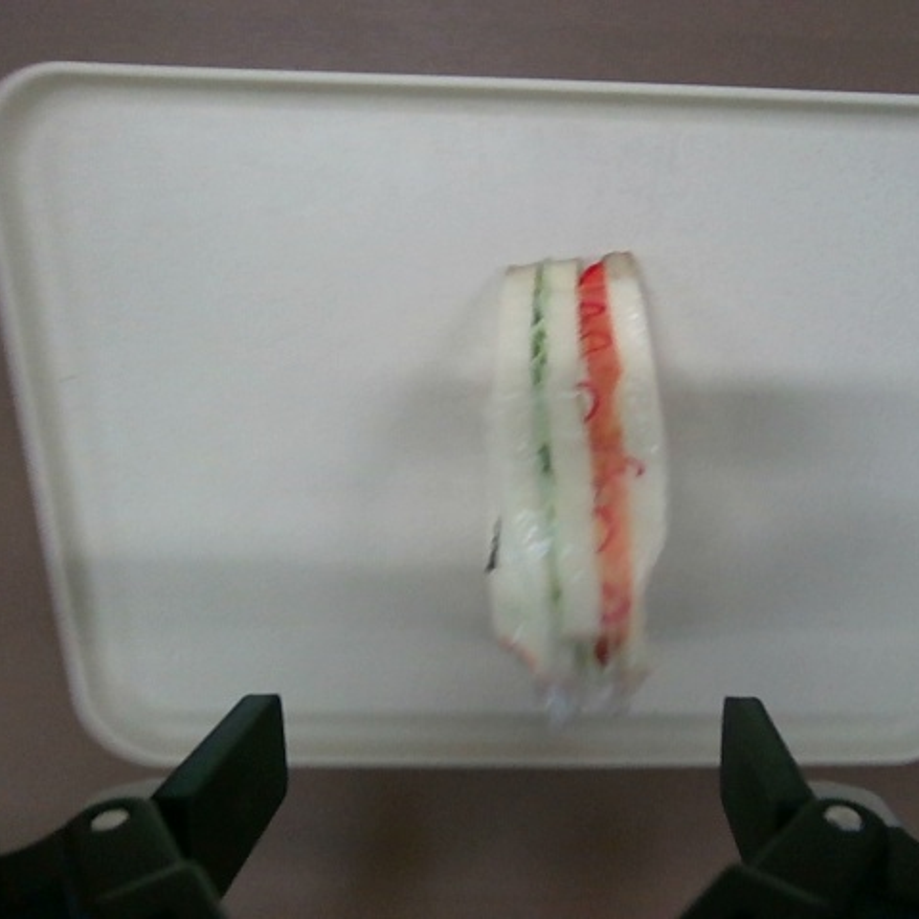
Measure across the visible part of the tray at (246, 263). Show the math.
True size: about 27.3 cm
Opposite edges: (507, 763), (533, 84)
Size in pixels = sqrt((533 - 507)^2 + (763 - 84)^2) = 679 px
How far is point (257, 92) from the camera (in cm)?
24.9
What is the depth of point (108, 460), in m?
0.284
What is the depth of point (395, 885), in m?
0.349
